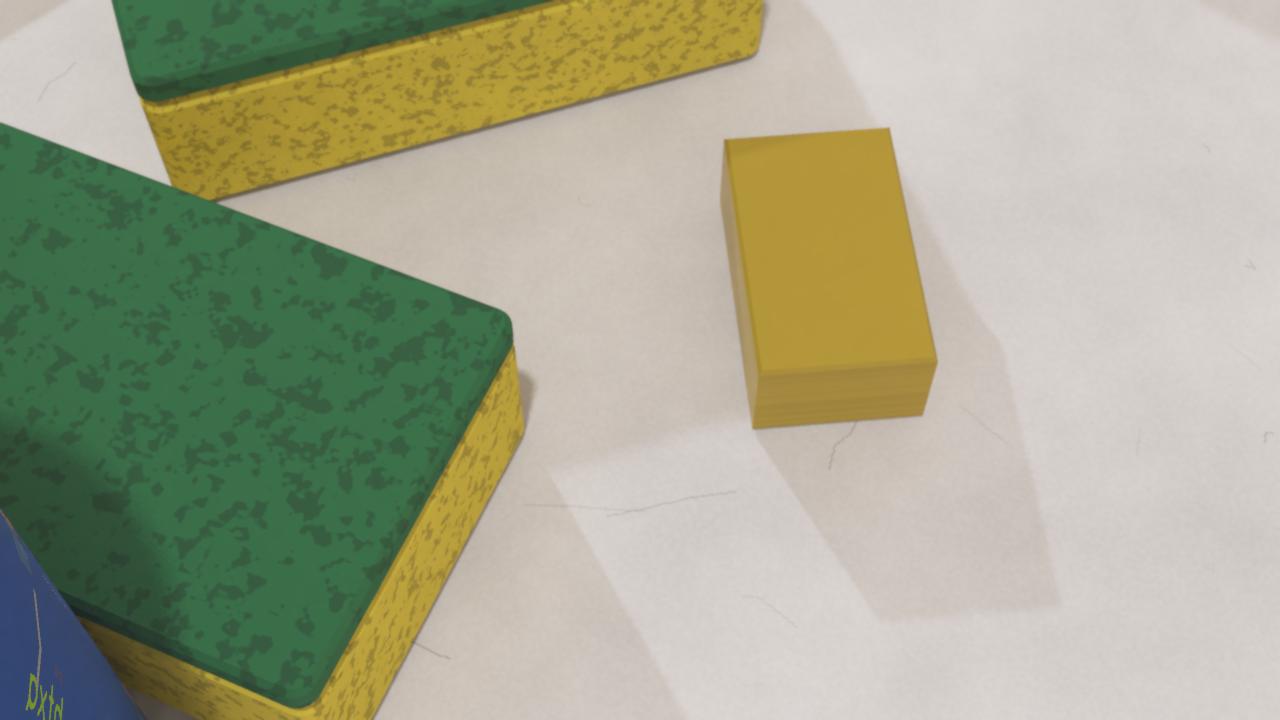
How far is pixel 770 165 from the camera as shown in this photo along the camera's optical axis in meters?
0.307

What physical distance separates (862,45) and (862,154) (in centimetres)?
4.5

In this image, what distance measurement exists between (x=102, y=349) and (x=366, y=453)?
0.147 ft

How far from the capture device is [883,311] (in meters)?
0.292

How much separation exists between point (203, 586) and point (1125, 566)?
145 millimetres

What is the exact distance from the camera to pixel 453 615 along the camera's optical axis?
0.285 metres

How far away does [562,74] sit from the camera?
328mm

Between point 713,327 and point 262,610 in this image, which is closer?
point 262,610

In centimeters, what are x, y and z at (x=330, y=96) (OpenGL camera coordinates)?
(-5.4, 4.6, -31.2)

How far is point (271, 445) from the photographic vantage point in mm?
260

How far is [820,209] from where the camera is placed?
0.302m

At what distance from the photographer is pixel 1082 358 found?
30.9 centimetres

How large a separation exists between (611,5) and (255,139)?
6.7 cm

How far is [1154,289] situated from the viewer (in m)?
0.317

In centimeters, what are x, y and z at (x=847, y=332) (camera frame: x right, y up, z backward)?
(3.4, 0.4, -29.0)

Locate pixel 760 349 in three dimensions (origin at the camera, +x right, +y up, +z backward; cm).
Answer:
(1.9, 0.2, -28.8)

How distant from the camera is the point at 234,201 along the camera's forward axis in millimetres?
326

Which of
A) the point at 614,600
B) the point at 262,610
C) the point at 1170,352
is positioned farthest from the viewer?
the point at 1170,352

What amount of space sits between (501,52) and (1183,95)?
0.130m

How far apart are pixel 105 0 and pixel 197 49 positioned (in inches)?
2.54

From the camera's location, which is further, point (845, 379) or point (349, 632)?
point (845, 379)

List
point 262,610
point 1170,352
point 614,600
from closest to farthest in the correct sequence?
point 262,610, point 614,600, point 1170,352

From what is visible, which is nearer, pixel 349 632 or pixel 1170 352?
pixel 349 632
